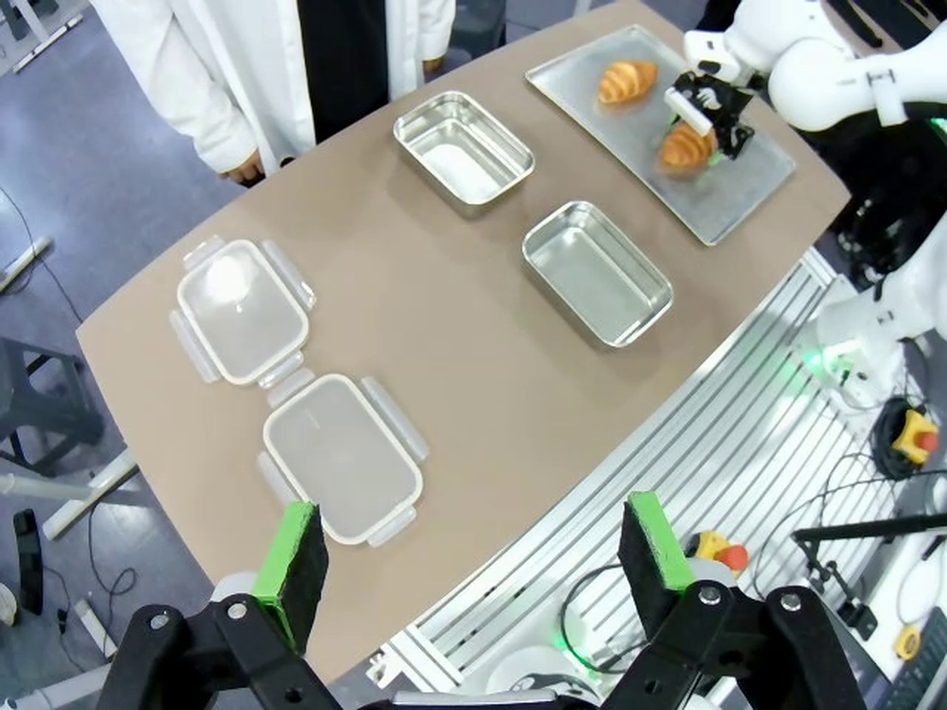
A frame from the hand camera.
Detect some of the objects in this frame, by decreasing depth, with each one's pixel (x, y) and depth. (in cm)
1. gray stool: [70, 416]; 129.7 cm
2. metal baking tray: [712, 203]; 75.4 cm
3. metal baking tray: [457, 145]; 74.4 cm
4. red emergency stop button: [927, 441]; 73.9 cm
5. metal baking tray: [589, 266]; 70.0 cm
6. clear plastic lid: [246, 318]; 65.1 cm
7. red emergency stop button: [736, 558]; 64.6 cm
8. clear plastic lid: [327, 443]; 61.8 cm

